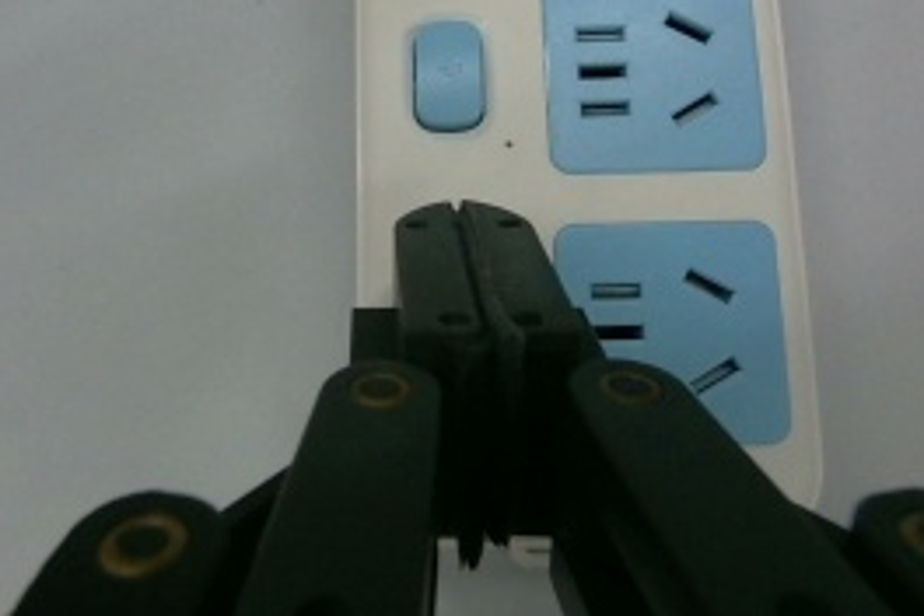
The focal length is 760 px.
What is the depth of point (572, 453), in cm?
7.2
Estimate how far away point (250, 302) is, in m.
0.153
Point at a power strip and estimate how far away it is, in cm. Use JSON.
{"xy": [572, 78], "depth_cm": 12.5}
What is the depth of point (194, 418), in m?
0.150
